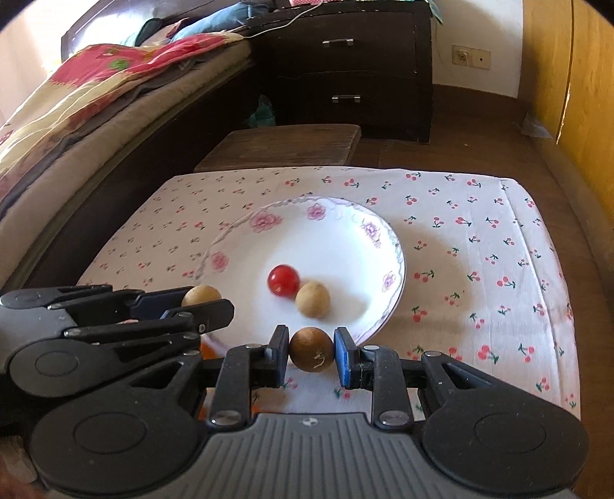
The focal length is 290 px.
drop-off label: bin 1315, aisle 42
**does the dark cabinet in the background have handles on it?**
yes, the dark cabinet has metal handles.

**Point [312, 297] — depth (cm)?**
21.6 centimeters

**Between the darker brown longan seen at [311, 348] and the tan longan seen at [313, 298], what's closest to the camera?**
the darker brown longan

**Judging by depth only, is the white floral plate seen at [345, 223] nearer to the viewer than the red cherry tomato seen at [283, 279]? Return a boolean.**
false

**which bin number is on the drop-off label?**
bin 1315

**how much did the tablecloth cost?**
can't tell from the photo

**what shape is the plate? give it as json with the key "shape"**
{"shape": "round"}

